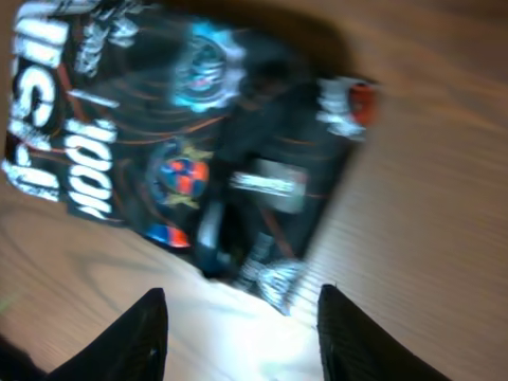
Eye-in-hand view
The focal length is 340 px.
In the wrist-mounted camera's frame, is an up or a down shift needed to point at the black jersey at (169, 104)?

Up

gripper to the black jersey: go left or go right?

Left

How far into the scene is the black jersey, counting from the camera? No need to be exact. Don't use digits.

Two hundred nine millimetres

